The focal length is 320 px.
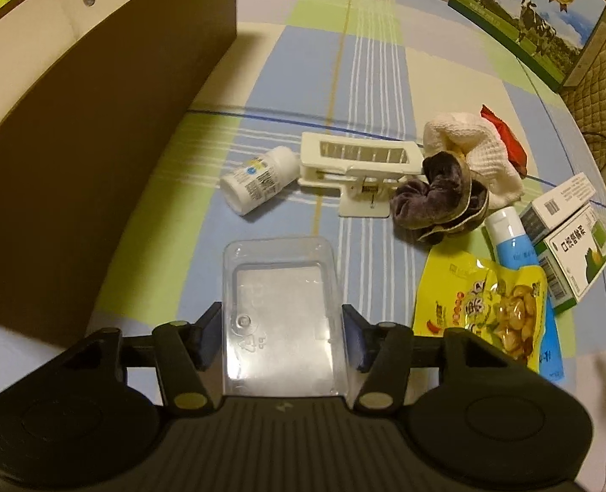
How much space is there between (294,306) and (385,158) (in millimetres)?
126

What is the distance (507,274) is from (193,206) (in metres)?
0.21

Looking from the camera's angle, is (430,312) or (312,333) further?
(430,312)

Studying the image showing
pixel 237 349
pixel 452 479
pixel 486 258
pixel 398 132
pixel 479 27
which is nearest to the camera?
pixel 452 479

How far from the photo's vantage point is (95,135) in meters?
0.12

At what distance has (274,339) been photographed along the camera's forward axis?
0.12 meters

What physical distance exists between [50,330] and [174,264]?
0.08m

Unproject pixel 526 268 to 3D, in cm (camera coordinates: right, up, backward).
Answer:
(15.1, -1.7, -17.4)

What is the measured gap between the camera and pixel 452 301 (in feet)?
0.58

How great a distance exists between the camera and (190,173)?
0.20 metres

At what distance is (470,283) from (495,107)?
23.4 centimetres

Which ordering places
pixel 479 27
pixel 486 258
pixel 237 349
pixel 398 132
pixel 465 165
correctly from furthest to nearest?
1. pixel 479 27
2. pixel 398 132
3. pixel 486 258
4. pixel 465 165
5. pixel 237 349

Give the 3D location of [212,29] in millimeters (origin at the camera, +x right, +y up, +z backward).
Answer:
(-76, 188, -219)

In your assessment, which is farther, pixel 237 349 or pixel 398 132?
pixel 398 132

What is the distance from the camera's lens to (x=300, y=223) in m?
0.20

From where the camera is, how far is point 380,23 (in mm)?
336

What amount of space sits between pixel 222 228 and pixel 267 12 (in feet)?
1.02

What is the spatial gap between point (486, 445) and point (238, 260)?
0.387ft

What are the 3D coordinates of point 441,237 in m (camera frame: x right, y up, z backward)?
(0.087, 0.005, -0.185)

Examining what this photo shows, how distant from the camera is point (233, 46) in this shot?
277 millimetres

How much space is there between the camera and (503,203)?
7.97 inches

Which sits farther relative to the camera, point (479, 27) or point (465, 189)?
point (479, 27)

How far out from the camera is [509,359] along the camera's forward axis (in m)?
0.07
